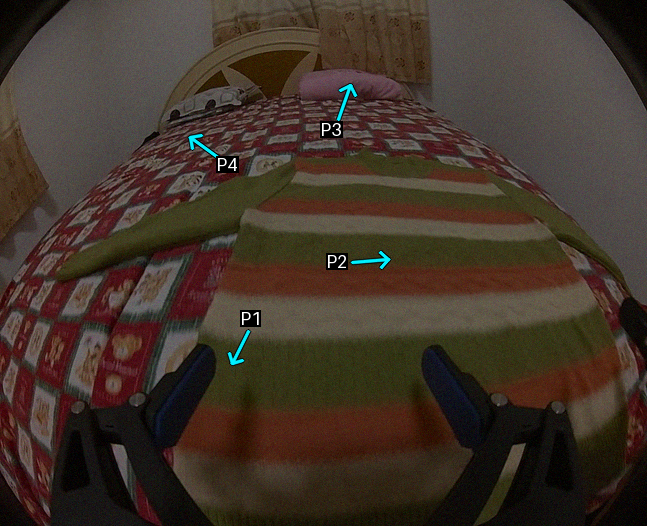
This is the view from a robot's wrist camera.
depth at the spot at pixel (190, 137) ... 30.3 inches
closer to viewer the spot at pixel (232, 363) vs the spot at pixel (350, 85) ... The spot at pixel (232, 363)
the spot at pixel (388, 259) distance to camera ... 8.7 inches
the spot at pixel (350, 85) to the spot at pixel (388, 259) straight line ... 47.1 inches
